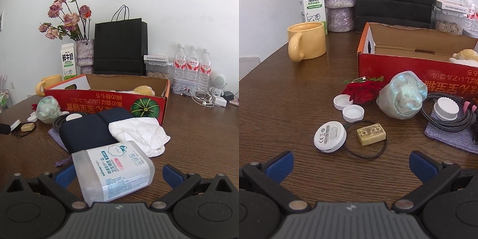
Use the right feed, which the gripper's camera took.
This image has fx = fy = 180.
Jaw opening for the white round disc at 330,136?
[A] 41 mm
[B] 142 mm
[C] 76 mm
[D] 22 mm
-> A
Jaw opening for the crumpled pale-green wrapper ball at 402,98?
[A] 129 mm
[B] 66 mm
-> B
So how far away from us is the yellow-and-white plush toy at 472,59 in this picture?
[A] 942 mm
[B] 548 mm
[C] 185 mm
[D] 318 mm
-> D
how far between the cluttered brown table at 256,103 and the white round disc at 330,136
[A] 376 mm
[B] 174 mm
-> B
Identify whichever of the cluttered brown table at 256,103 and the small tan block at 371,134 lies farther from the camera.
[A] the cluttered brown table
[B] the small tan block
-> A
